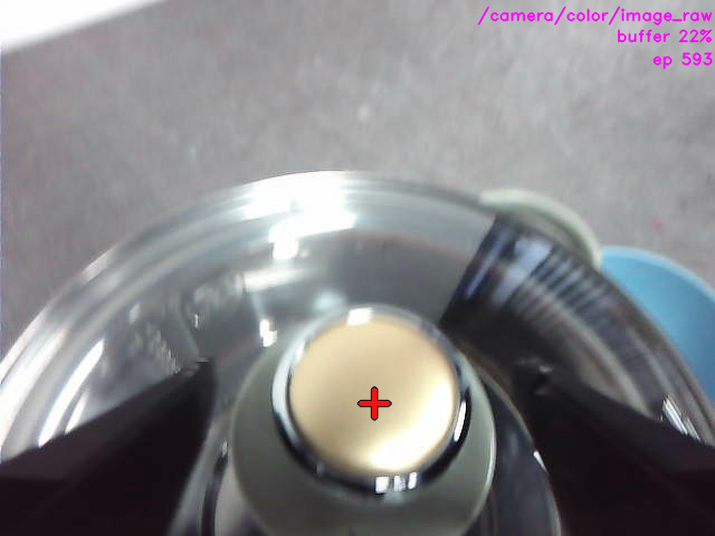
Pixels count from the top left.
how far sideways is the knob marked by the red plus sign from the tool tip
0.2cm right
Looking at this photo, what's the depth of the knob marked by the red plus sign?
11.7cm
